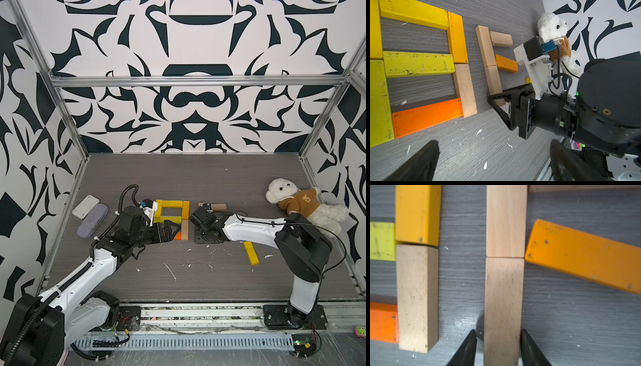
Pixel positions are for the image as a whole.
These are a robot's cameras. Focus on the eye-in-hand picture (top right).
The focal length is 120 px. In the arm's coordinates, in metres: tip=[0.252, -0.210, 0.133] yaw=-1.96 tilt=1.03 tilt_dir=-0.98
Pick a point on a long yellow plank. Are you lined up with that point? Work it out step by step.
Long yellow plank: pixel (412, 8)
Where the gripper would land if lowered straight down: (438, 135)
Gap right in the picture ≈ -0.069 m
Gap up in the picture ≈ 0.168 m
Picture right, in the arm's axes = (cos(yaw), sin(yaw)) = (cos(-1.96), sin(-1.96)) = (-0.379, -0.925)
Picture up, in the arm's axes = (-sin(yaw), cos(yaw)) = (0.925, -0.379)
Move = gap right × picture right + gap up × picture up = -0.069 × (-0.379, -0.925) + 0.168 × (0.925, -0.379) = (0.182, 0.000) m
New position = tip + move = (0.252, -0.210) + (0.182, 0.000) = (0.434, -0.210) m
Distance to move = √(0.182² + 0.000²) = 0.182 m
Lined up (within 0.02 m)? 0.182 ≥ 0.02, so no
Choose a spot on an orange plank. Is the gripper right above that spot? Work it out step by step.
Orange plank: pixel (427, 117)
Where the gripper would land if lowered straight down: (438, 135)
Gap right in the picture ≈ -0.024 m
Gap up in the picture ≈ 0.025 m
Picture right, in the arm's axes = (cos(yaw), sin(yaw)) = (cos(-1.96), sin(-1.96)) = (-0.379, -0.925)
Picture up, in the arm's axes = (-sin(yaw), cos(yaw)) = (0.925, -0.379)
Move = gap right × picture right + gap up × picture up = -0.024 × (-0.379, -0.925) + 0.025 × (0.925, -0.379) = (0.032, 0.013) m
New position = tip + move = (0.252, -0.210) + (0.032, 0.013) = (0.284, -0.197) m
Distance to move = √(0.032² + 0.013²) = 0.035 m
Lined up (within 0.02 m)? 0.035 ≥ 0.02, so no
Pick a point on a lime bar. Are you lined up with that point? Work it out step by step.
Lime bar: pixel (418, 63)
Where the gripper would land if lowered straight down: (438, 135)
Gap right in the picture ≈ -0.047 m
Gap up in the picture ≈ 0.093 m
Picture right, in the arm's axes = (cos(yaw), sin(yaw)) = (cos(-1.96), sin(-1.96)) = (-0.379, -0.925)
Picture up, in the arm's axes = (-sin(yaw), cos(yaw)) = (0.925, -0.379)
Move = gap right × picture right + gap up × picture up = -0.047 × (-0.379, -0.925) + 0.093 × (0.925, -0.379) = (0.104, 0.008) m
New position = tip + move = (0.252, -0.210) + (0.104, 0.008) = (0.356, -0.202) m
Distance to move = √(0.104² + 0.008²) = 0.104 m
Lined up (within 0.02 m)? 0.104 ≥ 0.02, so no
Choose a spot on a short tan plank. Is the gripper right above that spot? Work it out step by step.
Short tan plank: pixel (501, 38)
Where the gripper would land if lowered straight down: (438, 135)
Gap right in the picture ≈ 0.123 m
Gap up in the picture ≈ 0.218 m
Picture right, in the arm's axes = (cos(yaw), sin(yaw)) = (cos(-1.96), sin(-1.96)) = (-0.379, -0.925)
Picture up, in the arm's axes = (-sin(yaw), cos(yaw)) = (0.925, -0.379)
Move = gap right × picture right + gap up × picture up = 0.123 × (-0.379, -0.925) + 0.218 × (0.925, -0.379) = (0.155, -0.196) m
New position = tip + move = (0.252, -0.210) + (0.155, -0.196) = (0.407, -0.406) m
Distance to move = √(0.155² + (-0.196)²) = 0.250 m
Lined up (within 0.02 m)? 0.250 ≥ 0.02, so no
